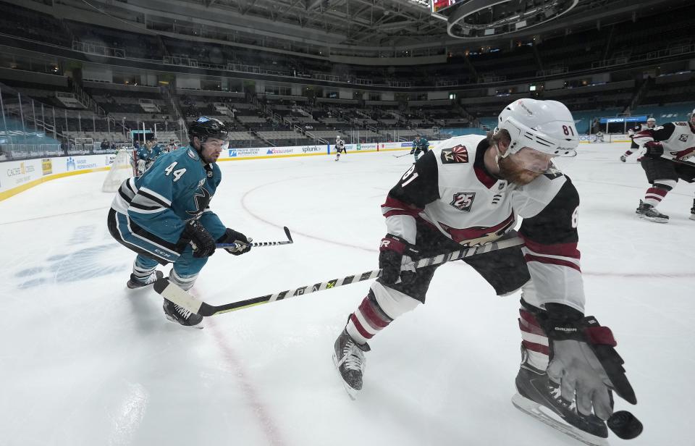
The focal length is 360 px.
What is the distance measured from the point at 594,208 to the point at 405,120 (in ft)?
105

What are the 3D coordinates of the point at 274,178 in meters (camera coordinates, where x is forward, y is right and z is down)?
(9.59, -1.97, -1.19)

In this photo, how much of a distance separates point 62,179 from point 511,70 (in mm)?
37884

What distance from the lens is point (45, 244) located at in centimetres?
367

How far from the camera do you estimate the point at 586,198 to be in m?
5.66

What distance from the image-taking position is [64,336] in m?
1.99

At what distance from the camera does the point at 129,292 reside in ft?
8.44

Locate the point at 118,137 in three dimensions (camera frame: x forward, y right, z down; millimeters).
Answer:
(18297, -11733, -4393)

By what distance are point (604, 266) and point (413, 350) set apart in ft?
6.76

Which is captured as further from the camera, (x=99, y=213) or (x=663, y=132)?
(x=99, y=213)

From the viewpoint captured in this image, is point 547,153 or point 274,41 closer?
point 547,153

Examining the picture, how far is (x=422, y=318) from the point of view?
2.17 meters

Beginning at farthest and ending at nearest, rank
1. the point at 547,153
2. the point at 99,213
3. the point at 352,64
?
the point at 352,64 > the point at 99,213 > the point at 547,153

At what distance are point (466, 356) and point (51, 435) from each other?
175 cm

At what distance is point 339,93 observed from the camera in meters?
35.1

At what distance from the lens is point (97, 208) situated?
18.1 ft

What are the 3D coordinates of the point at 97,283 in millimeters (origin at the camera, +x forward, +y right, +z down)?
(2717, -1902, 460)

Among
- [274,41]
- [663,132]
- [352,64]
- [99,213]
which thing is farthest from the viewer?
[352,64]

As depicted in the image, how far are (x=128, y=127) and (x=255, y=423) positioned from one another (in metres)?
23.4

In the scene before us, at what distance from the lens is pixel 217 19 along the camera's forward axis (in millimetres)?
26844

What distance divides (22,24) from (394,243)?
80.2 ft

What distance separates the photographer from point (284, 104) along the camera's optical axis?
101 feet

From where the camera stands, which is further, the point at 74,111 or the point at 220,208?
the point at 74,111
